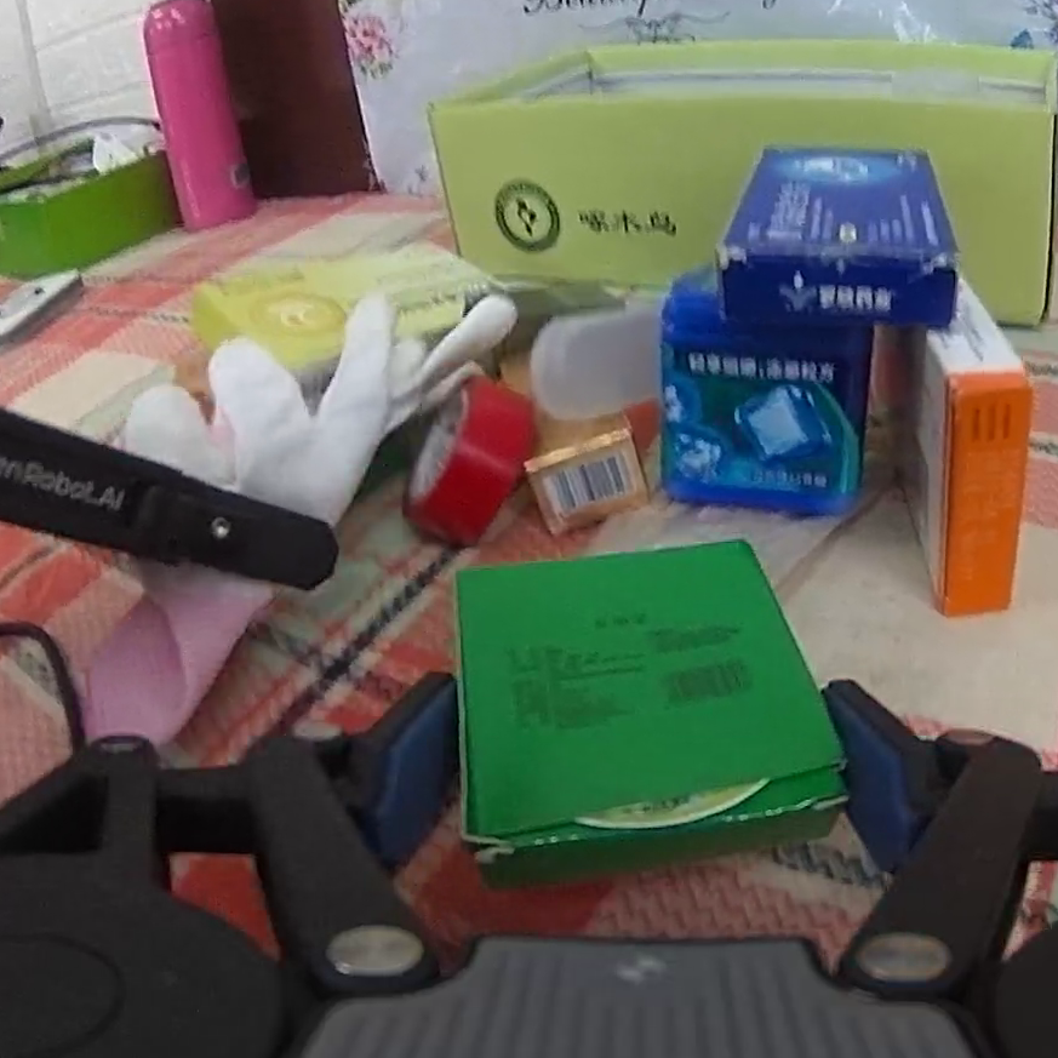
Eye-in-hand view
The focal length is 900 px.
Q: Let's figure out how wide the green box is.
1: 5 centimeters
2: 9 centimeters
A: 1
